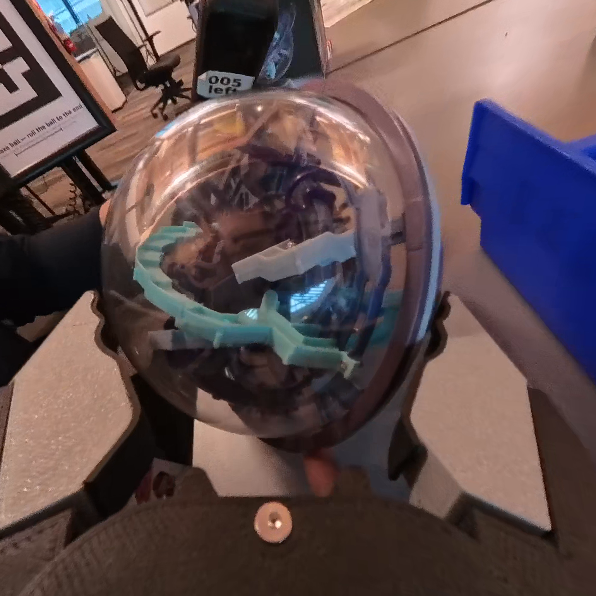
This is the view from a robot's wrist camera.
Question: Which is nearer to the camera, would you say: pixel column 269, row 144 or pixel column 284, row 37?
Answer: Pixel column 269, row 144

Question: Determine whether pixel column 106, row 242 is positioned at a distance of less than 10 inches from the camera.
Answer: Yes

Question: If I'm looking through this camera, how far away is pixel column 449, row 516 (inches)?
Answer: 2.4 inches

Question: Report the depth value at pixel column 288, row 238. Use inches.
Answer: 4.0 inches

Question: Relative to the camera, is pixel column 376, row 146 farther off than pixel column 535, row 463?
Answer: Yes

